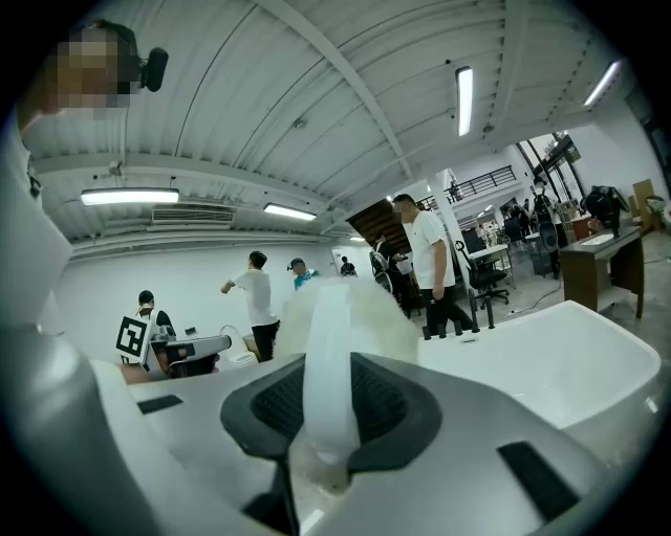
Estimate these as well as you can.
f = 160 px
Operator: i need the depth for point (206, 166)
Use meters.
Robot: 1.229 meters
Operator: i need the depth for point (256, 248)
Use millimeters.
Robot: 3131 millimeters
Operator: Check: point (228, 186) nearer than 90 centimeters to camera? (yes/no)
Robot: No
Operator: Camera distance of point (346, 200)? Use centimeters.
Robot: 347.3 centimeters
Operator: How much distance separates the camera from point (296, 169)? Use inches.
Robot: 78.9 inches
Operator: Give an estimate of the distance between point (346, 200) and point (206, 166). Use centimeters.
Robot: 282.8 centimeters
